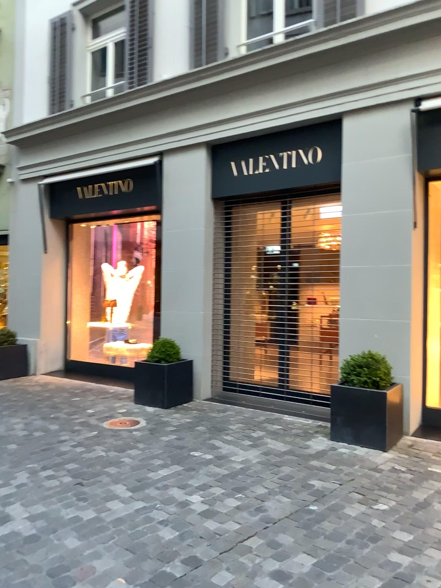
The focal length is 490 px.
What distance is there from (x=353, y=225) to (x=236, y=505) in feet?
9.76

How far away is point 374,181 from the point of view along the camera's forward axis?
4.77 meters

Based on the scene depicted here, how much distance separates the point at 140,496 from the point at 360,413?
81.0 inches

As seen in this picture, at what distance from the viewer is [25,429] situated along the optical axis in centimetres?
467

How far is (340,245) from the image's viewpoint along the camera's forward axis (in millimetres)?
4973

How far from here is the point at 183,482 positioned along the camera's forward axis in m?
3.38

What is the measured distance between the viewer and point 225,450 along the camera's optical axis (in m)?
4.08

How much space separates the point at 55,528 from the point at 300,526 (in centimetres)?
138

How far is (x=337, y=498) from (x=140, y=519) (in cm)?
125

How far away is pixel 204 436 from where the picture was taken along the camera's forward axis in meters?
4.48

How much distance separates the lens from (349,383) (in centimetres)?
434

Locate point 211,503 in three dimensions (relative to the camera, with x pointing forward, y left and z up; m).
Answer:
(3.05, 0.05, -1.34)

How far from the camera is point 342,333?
4.97 metres

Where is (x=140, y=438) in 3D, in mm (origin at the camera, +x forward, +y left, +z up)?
(4402, 715, -1360)

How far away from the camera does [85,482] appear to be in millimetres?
3381

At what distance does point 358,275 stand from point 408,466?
73.8 inches

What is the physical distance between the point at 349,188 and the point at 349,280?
922mm

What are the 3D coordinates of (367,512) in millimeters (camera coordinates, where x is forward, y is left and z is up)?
(2922, -884, -1342)
